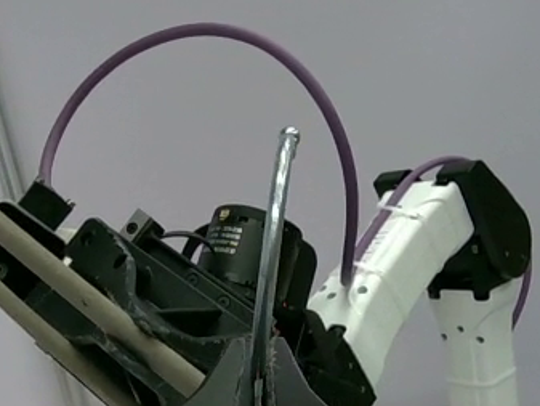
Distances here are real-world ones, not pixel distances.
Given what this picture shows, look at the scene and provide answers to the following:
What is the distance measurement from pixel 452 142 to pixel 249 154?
0.953 ft

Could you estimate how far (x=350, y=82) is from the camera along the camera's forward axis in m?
0.879

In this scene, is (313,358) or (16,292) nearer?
(16,292)

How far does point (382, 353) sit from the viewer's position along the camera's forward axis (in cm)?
41.9

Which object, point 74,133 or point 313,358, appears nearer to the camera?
point 313,358

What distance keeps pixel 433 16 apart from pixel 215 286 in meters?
0.662

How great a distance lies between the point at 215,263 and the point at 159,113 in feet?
2.218

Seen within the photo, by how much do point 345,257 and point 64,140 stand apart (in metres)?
0.740

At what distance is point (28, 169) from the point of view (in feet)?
3.604

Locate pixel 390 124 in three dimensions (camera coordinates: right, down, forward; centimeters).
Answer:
(16.2, -10.4, 87.0)

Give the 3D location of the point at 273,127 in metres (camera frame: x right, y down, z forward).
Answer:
(0.004, -0.107, 0.926)

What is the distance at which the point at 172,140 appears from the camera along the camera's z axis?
3.243ft

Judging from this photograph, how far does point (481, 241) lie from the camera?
51.8cm

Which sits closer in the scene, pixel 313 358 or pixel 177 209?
pixel 313 358

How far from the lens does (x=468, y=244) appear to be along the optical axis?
52.2cm

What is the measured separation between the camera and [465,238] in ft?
1.662

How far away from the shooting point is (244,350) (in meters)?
0.130
